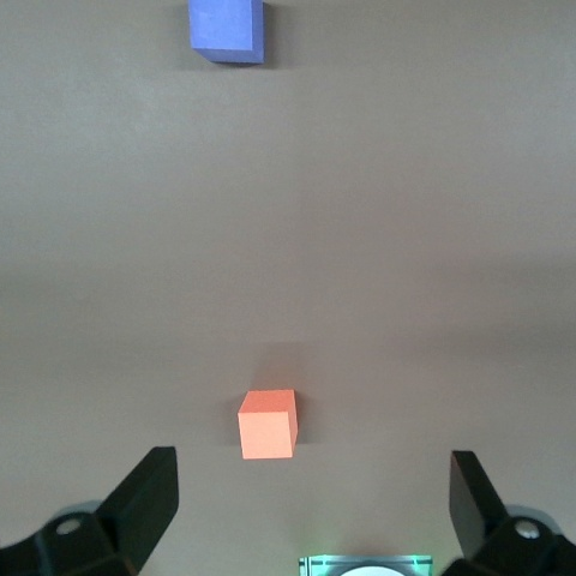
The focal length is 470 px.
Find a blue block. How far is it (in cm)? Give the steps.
Position in the image: (227, 27)
Edges: (191, 31), (263, 31)
Apparent span = 263 - 191 = 72 px
Physical span ≈ 7.0 cm
Distance = focal length * physical span / apparent span = 470 * 7.0 / 72 = 45.7 cm
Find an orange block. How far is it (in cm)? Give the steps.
Position in the image: (267, 413)
Edges: (266, 390), (269, 457)
Apparent span = sqrt((269 - 266)^2 + (457 - 390)^2) = 67 px
Physical span ≈ 8.2 cm
Distance = focal length * physical span / apparent span = 470 * 8.2 / 67 = 57.5 cm
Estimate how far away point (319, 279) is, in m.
0.567
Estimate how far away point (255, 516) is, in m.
0.661
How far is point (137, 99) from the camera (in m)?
0.511
